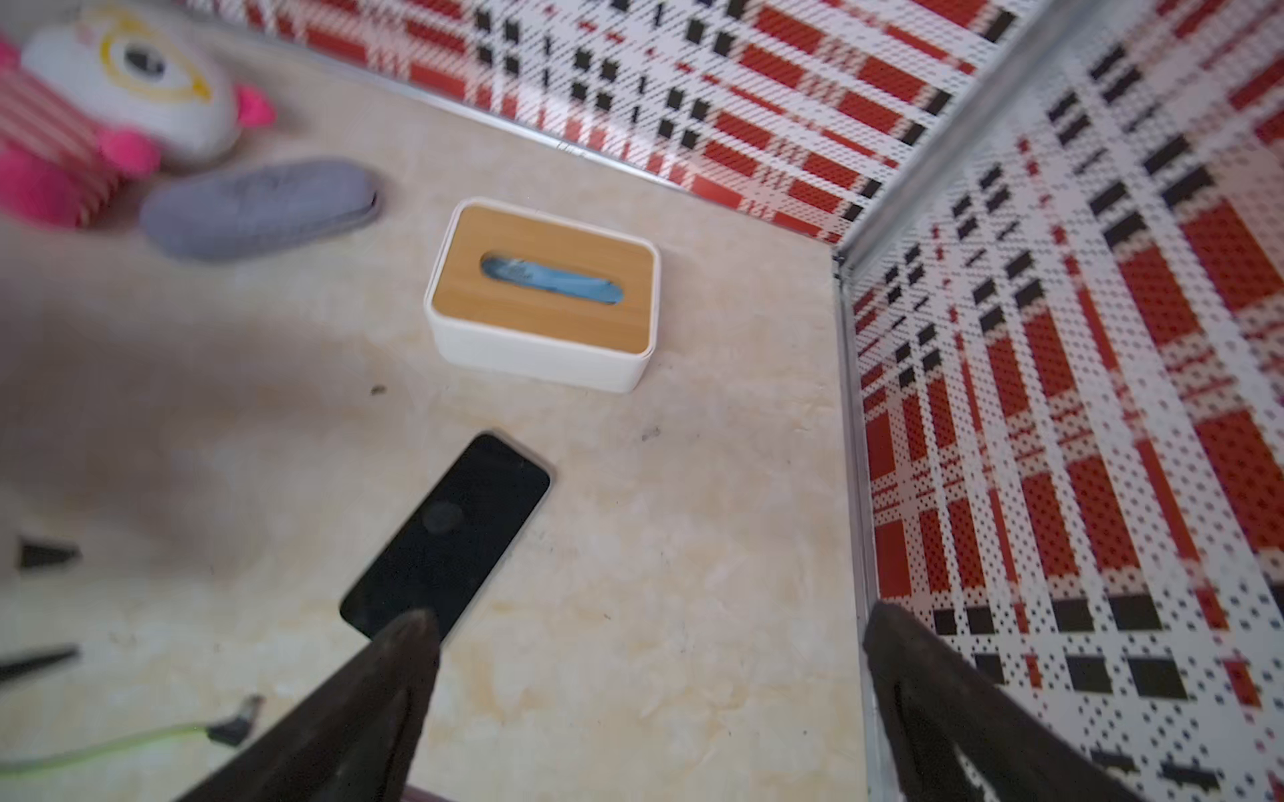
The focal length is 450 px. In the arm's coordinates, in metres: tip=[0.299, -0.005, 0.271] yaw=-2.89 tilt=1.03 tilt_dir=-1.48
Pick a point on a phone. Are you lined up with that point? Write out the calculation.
Phone: pixel (443, 553)
Spot straight below the gripper: (552, 675)
Error right in the image ≈ -0.086 m
Error up in the image ≈ 0.068 m
Image right, in the arm's axes = (cos(yaw), sin(yaw)) = (cos(-2.89), sin(-2.89)) = (-0.969, -0.249)
Image up, in the arm's axes = (-sin(yaw), cos(yaw)) = (0.249, -0.969)
Move = error right × image right + error up × image up = -0.086 × (-0.969, -0.249) + 0.068 × (0.249, -0.969) = (0.100, -0.044) m
Target = tip + move = (0.299, -0.005) + (0.100, -0.044) = (0.399, -0.049) m
Length of the move = √(0.100² + (-0.044)²) = 0.109 m
Lined up (within 0.02 m)? 0.109 ≥ 0.02, so no
